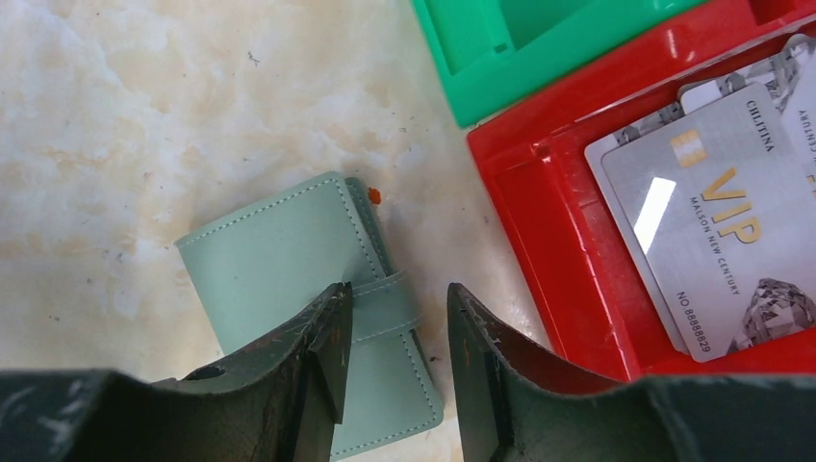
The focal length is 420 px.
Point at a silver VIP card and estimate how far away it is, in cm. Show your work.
Position in the image: (712, 192)
Opposite edges: (676, 120), (776, 337)
Apparent span = √((776 - 676)² + (337 - 120)²) = 239 px
Actual span ≈ 8.5 cm
Distance = focal length × actual span / apparent span = 420 × 8.5 / 239 = 14.9 cm
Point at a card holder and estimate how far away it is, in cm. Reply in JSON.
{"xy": [298, 243], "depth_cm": 15.9}
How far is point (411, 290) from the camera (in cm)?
16.4
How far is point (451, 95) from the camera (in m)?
0.126
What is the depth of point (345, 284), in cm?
14.1
